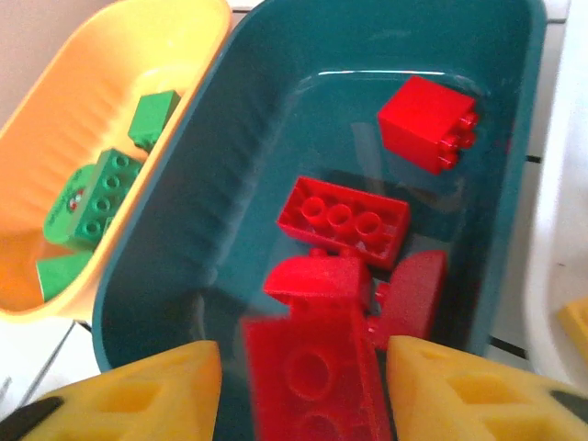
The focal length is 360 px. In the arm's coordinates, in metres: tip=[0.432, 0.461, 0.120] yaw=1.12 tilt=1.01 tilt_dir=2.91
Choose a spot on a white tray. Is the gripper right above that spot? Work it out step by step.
White tray: pixel (556, 280)
Going straight down, the gripper lands at: (367, 388)
Gap right in the picture ≈ 0.091 m
Gap up in the picture ≈ 0.041 m
Picture right, in the arm's axes = (cos(yaw), sin(yaw)) = (cos(1.12), sin(1.12)) = (0.436, 0.900)
Picture up, in the arm's axes = (-sin(yaw), cos(yaw)) = (-0.900, 0.436)
Move = gap right × picture right + gap up × picture up = 0.091 × (0.436, 0.900) + 0.041 × (-0.900, 0.436) = (0.003, 0.100) m
New position = tip + move = (0.432, 0.461) + (0.003, 0.100) = (0.435, 0.561) m
Length of the move = √(0.003² + 0.100²) = 0.100 m
Lined up (within 0.02 m)? 0.100 ≥ 0.02, so no
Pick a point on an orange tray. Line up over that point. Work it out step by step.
Orange tray: pixel (140, 48)
Going straight down, the gripper lands at: (367, 388)
Gap right in the picture ≈ -0.159 m
Gap up in the picture ≈ 0.272 m
Picture right, in the arm's axes = (cos(yaw), sin(yaw)) = (cos(1.12), sin(1.12)) = (0.436, 0.900)
Picture up, in the arm's axes = (-sin(yaw), cos(yaw)) = (-0.900, 0.436)
Move = gap right × picture right + gap up × picture up = -0.159 × (0.436, 0.900) + 0.272 × (-0.900, 0.436) = (-0.314, -0.025) m
New position = tip + move = (0.432, 0.461) + (-0.314, -0.025) = (0.118, 0.436) m
Length of the move = √((-0.314)² + (-0.025)²) = 0.315 m
Already lined up (within 0.02 m)? 0.315 ≥ 0.02, so no
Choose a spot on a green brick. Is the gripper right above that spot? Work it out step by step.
Green brick: pixel (156, 107)
Going straight down, the gripper lands at: (367, 388)
Gap right in the picture ≈ -0.126 m
Gap up in the picture ≈ 0.190 m
Picture right, in the arm's axes = (cos(yaw), sin(yaw)) = (cos(1.12), sin(1.12)) = (0.436, 0.900)
Picture up, in the arm's axes = (-sin(yaw), cos(yaw)) = (-0.900, 0.436)
Move = gap right × picture right + gap up × picture up = -0.126 × (0.436, 0.900) + 0.190 × (-0.900, 0.436) = (-0.226, -0.031) m
New position = tip + move = (0.432, 0.461) + (-0.226, -0.031) = (0.206, 0.430) m
Length of the move = √((-0.226)² + (-0.031)²) = 0.228 m
Lined up (within 0.02 m)? 0.228 ≥ 0.02, so no
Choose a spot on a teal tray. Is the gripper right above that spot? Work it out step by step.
Teal tray: pixel (288, 100)
Going straight down, the gripper lands at: (367, 388)
Gap right in the picture ≈ -0.032 m
Gap up in the picture ≈ 0.188 m
Picture right, in the arm's axes = (cos(yaw), sin(yaw)) = (cos(1.12), sin(1.12)) = (0.436, 0.900)
Picture up, in the arm's axes = (-sin(yaw), cos(yaw)) = (-0.900, 0.436)
Move = gap right × picture right + gap up × picture up = -0.032 × (0.436, 0.900) + 0.188 × (-0.900, 0.436) = (-0.183, 0.053) m
New position = tip + move = (0.432, 0.461) + (-0.183, 0.053) = (0.249, 0.514) m
Length of the move = √((-0.183)² + 0.053²) = 0.191 m
Lined up (within 0.02 m)? 0.191 ≥ 0.02, so no
